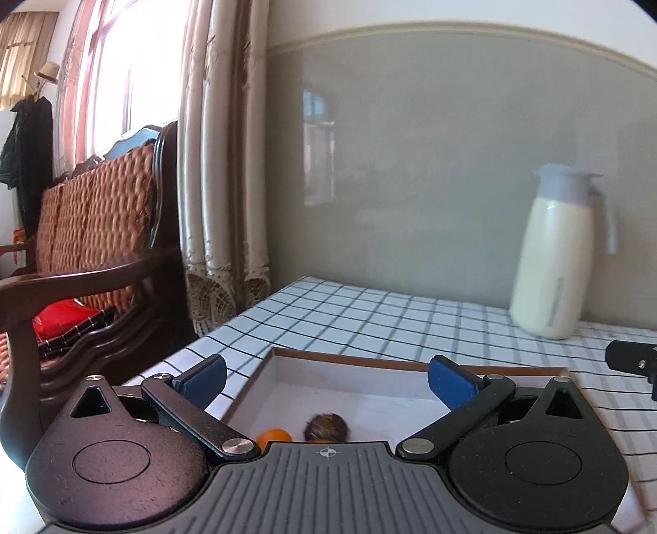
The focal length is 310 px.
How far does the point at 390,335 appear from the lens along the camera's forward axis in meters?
0.441

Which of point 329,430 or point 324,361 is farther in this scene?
point 324,361

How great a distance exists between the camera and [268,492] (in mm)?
47

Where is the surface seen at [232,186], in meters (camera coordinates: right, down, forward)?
(-0.204, -0.206, 0.607)

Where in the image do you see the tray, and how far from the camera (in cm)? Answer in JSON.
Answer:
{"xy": [349, 360], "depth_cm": 30.0}

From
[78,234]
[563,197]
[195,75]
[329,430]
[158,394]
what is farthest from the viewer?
[78,234]

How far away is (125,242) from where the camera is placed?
0.687m

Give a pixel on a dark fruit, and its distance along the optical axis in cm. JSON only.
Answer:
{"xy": [327, 427], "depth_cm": 23.5}

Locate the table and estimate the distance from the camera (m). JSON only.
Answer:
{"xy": [369, 320], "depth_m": 0.488}

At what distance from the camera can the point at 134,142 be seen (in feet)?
2.468

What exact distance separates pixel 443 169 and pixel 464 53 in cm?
25.4

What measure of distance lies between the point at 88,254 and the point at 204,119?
0.687 m

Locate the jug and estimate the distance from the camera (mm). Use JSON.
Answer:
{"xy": [554, 255], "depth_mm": 368}

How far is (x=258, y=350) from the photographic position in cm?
39.4

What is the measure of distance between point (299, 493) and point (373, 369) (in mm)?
259

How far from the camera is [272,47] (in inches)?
22.74

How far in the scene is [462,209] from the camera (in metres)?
0.524

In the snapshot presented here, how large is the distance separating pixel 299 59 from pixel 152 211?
1.680 feet

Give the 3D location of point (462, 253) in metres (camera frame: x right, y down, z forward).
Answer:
(0.254, -0.058, 0.545)

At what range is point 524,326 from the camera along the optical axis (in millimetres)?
429

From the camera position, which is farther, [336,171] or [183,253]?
[183,253]
